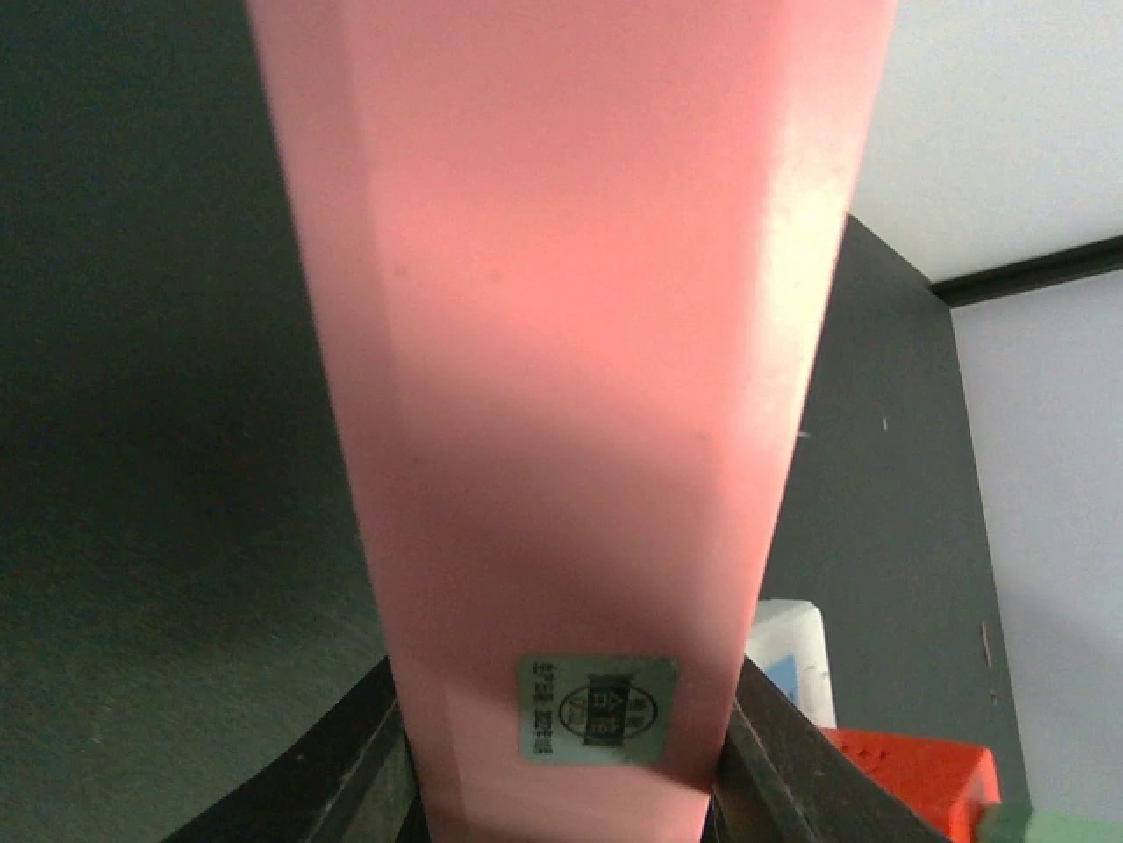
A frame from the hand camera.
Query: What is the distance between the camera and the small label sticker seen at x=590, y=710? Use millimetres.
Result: 64 mm
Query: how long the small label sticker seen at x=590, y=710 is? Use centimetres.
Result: 1.5 cm
